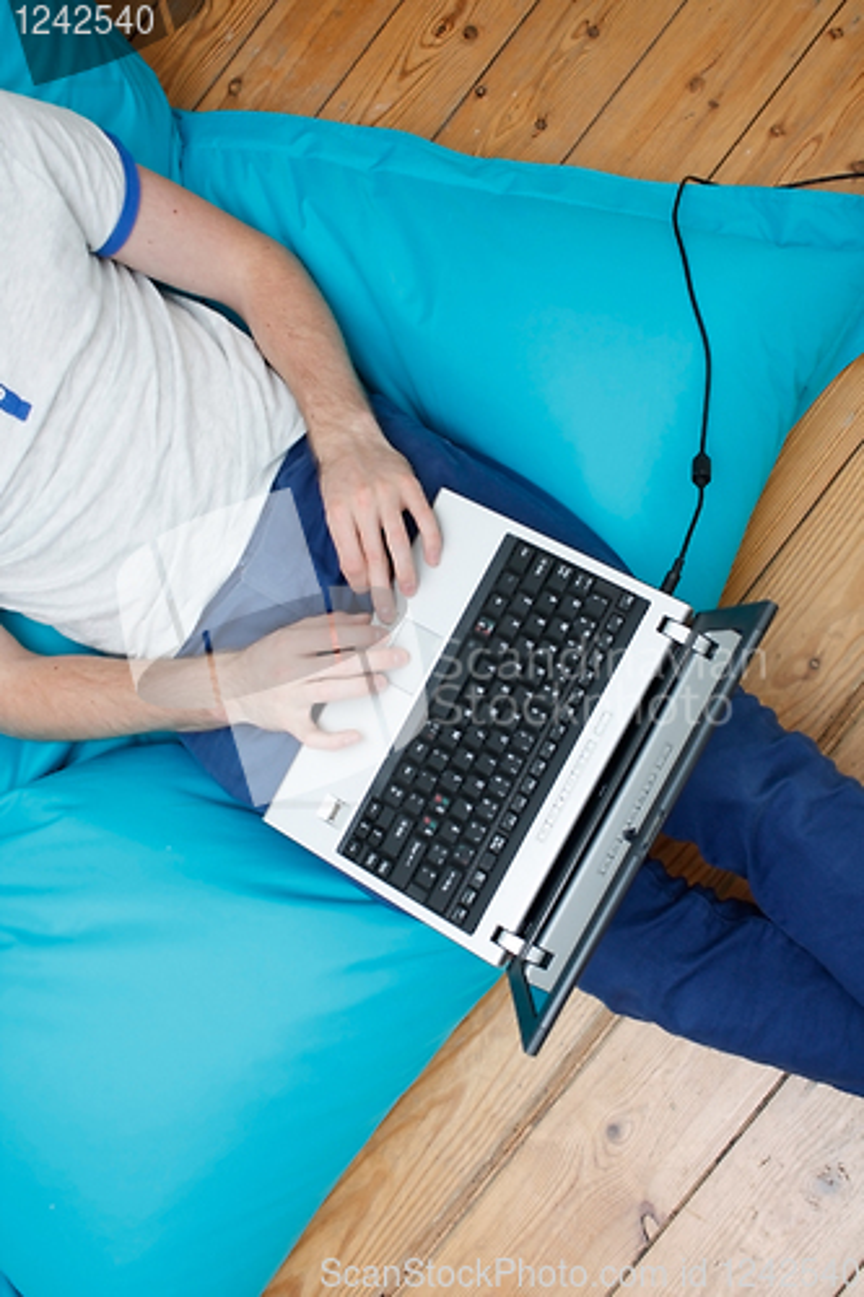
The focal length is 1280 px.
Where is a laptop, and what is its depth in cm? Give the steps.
Location: (520, 750)
Endpoints: (426, 922), (613, 569)
Size in the image = sqrt((613 - 426)^2 + (922 - 569)^2) = 399 px
Real size ≈ 32.5 cm
Distance = focal length * real size / size in the image = 1280 * 32.5 / 399 = 104.3 cm
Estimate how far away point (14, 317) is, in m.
1.06
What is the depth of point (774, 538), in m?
1.36
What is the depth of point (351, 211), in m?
1.28
